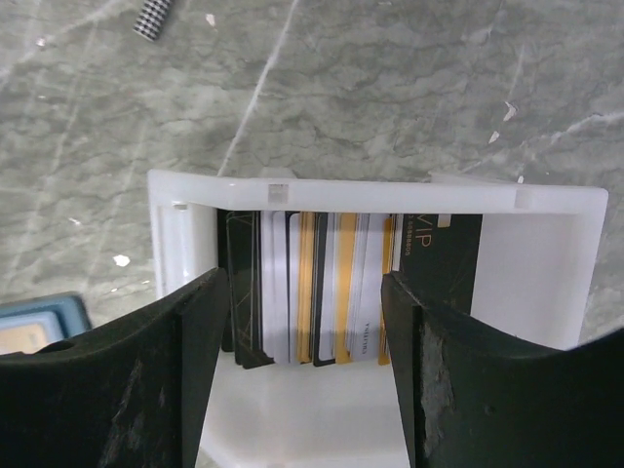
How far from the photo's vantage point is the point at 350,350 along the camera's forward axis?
0.211 meters

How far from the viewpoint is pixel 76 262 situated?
20.2 centimetres

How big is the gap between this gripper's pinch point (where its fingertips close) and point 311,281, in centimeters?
5.0

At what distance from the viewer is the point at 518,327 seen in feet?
0.598

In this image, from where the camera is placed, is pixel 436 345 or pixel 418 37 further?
pixel 418 37

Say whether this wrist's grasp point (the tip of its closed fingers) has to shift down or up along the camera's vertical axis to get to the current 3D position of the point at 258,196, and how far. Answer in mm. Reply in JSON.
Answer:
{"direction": "up", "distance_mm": 29}

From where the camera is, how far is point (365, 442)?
0.169 m

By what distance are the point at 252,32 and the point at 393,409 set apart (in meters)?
0.197

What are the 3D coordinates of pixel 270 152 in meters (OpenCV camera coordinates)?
(-0.026, -0.041, 0.201)

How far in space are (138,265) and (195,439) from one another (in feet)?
0.405

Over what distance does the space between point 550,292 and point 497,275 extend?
3.4 centimetres

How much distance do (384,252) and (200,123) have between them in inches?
4.56

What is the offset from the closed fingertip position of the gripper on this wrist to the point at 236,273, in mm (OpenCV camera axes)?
(-39, 5, 45)

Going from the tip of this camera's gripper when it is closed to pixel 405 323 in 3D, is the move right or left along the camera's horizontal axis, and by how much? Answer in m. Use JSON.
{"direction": "right", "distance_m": 0.027}

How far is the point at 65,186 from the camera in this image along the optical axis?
0.634 feet

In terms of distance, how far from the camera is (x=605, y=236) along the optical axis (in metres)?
0.236

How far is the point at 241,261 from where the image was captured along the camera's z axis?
193mm

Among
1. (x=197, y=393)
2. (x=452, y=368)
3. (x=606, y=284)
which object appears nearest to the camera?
(x=452, y=368)

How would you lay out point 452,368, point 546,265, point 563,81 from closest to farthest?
point 452,368, point 546,265, point 563,81

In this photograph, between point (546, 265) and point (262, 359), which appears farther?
point (262, 359)

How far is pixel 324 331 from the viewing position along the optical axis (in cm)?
20.6

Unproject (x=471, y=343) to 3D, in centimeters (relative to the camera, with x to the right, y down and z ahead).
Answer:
(2.9, 2.2, 7.3)

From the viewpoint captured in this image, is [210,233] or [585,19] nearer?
[210,233]

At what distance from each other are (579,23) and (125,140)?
0.814 feet

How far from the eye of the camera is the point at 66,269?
20.2 centimetres

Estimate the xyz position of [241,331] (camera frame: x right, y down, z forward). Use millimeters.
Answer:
(-41, 53, 202)

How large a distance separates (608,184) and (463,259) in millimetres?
106
